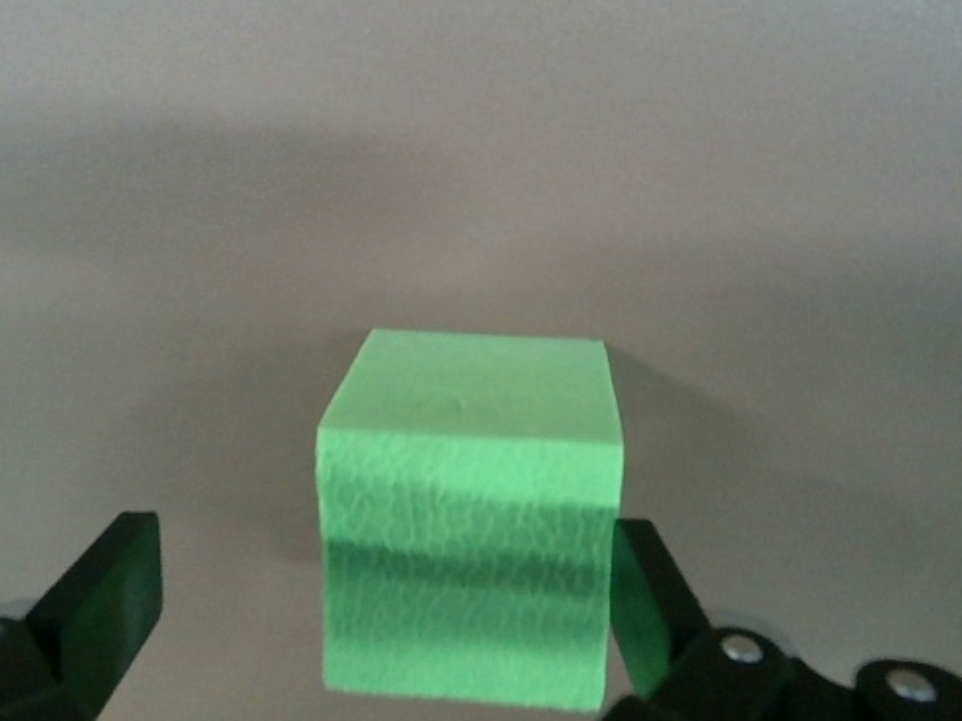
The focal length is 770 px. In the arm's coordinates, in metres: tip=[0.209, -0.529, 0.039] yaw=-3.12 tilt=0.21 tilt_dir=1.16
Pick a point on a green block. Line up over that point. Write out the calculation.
Green block: pixel (472, 450)
Where the gripper would land: (387, 556)
Offset right in the image: about 0.019 m
Offset up in the image: about 0.035 m
Image right, in the arm's axes = (cos(yaw), sin(yaw)) = (cos(-3.12), sin(-3.12)) = (-1.000, -0.022)
Image up, in the arm's axes = (-sin(yaw), cos(yaw)) = (0.022, -1.000)
Move = offset right * image right + offset up * image up = 0.019 * (-1.000, -0.022) + 0.035 * (0.022, -1.000) = (-0.018, -0.035) m
Goal = tip + move = (0.209, -0.529) + (-0.018, -0.035) = (0.191, -0.564) m
Distance to move = sqrt((-0.018)^2 + (-0.035)^2) = 0.039 m
Lined up already (within 0.02 m)? 0.039 >= 0.02, so no
